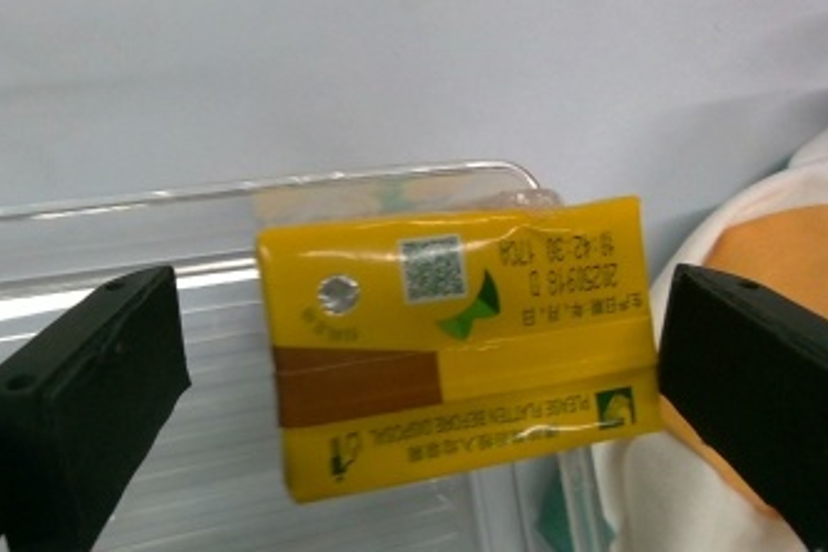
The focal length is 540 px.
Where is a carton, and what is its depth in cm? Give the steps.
Position in the image: (461, 356)
Edges: (273, 363), (647, 326)
Apparent size = √((647 - 273)² + (363 - 326)²) = 376 px
True size ≈ 6.4 cm
Depth = focal length · true size / apparent size = 540 · 6.4 / 376 = 9.2 cm
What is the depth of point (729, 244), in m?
0.189
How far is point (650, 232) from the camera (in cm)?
22.4
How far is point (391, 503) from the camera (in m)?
0.191
